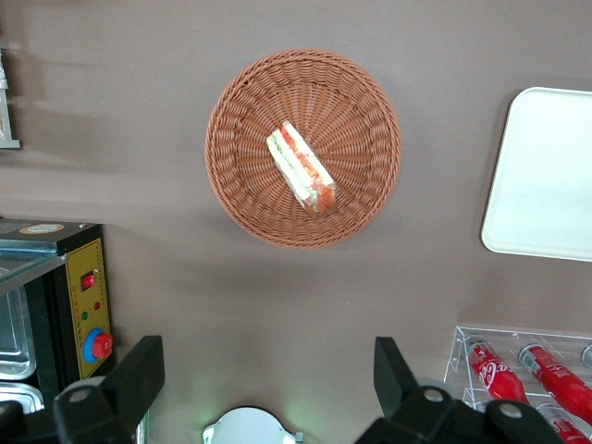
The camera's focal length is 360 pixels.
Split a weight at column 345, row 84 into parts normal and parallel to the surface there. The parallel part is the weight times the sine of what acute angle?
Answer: 59 deg
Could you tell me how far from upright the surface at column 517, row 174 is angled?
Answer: 90 deg
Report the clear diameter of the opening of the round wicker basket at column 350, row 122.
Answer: 27.3 cm
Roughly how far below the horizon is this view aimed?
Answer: 76 deg
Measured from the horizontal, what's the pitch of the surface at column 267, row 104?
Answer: 4 deg
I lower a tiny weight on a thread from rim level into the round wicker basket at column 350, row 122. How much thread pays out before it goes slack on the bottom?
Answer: 4.7 cm
